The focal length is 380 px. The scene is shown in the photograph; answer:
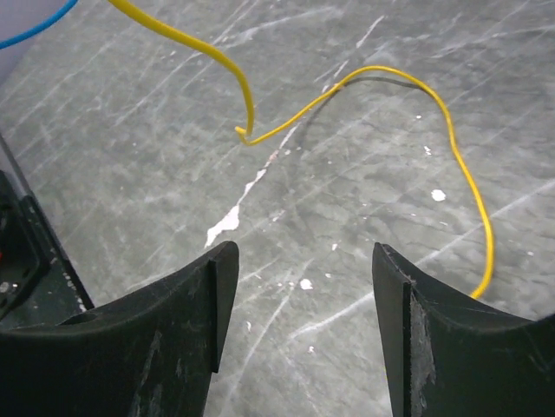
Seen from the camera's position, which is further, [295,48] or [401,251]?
[295,48]

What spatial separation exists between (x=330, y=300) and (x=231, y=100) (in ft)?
0.625

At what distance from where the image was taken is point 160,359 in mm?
81

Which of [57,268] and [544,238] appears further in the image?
[57,268]

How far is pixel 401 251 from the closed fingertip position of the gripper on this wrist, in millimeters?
83

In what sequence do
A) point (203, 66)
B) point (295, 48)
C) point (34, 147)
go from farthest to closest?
point (34, 147) → point (203, 66) → point (295, 48)

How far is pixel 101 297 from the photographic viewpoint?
0.325m

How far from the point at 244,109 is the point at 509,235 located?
0.712 ft

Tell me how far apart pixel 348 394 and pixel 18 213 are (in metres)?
0.393

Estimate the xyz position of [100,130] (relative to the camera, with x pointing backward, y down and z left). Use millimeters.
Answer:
(-413, -81, 183)

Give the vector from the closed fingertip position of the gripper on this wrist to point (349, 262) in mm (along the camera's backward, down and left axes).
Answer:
(-72, 14, -32)

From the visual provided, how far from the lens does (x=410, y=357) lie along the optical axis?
84mm

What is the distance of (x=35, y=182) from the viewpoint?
444 mm

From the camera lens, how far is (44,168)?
0.446 m

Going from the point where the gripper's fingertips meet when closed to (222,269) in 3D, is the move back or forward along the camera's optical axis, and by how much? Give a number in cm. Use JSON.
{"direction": "back", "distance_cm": 2.1}

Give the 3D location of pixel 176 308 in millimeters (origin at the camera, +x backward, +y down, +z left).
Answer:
(-90, 23, 23)

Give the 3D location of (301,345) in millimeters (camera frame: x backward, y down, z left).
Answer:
(-221, 80, -14)

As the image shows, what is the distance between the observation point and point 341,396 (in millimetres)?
199

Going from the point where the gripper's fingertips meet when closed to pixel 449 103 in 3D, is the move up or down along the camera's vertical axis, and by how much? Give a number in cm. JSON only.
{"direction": "up", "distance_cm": 8.2}

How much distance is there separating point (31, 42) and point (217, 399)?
59.8 centimetres

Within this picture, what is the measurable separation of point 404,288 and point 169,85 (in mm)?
344

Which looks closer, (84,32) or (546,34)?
(546,34)

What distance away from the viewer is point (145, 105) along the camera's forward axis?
1.267 ft

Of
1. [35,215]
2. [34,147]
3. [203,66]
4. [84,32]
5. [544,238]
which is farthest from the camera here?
[84,32]

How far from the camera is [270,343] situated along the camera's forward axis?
23.1cm

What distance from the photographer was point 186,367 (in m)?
0.095

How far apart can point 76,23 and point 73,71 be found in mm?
94
